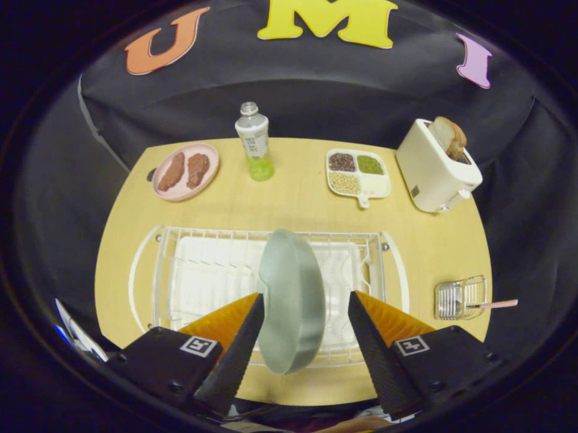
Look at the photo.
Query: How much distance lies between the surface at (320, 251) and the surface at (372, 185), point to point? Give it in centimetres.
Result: 23.5 centimetres
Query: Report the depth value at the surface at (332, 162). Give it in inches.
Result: 19.0 inches
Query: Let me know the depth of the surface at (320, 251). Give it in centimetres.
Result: 36.5 centimetres
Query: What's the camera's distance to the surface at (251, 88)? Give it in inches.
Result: 17.2 inches
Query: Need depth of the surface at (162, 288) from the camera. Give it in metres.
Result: 0.323 metres
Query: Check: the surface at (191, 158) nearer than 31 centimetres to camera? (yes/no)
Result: no
